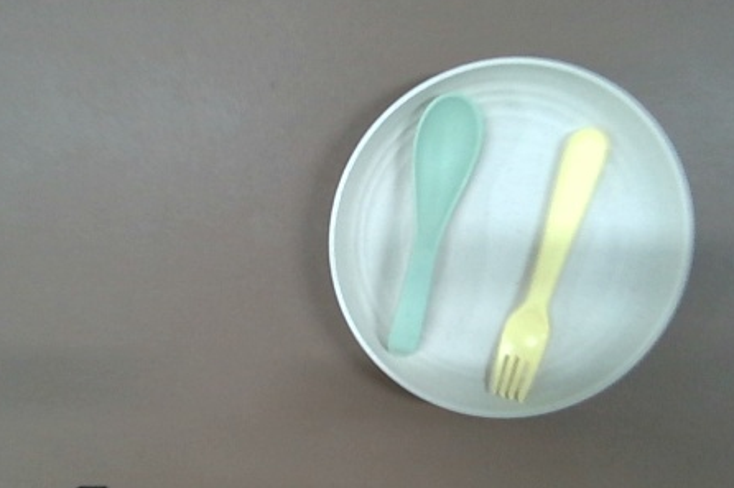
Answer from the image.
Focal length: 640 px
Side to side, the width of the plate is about 20 centimetres.
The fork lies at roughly 38 centimetres from the camera.
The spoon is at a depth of 35 centimetres.
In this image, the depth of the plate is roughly 38 centimetres.
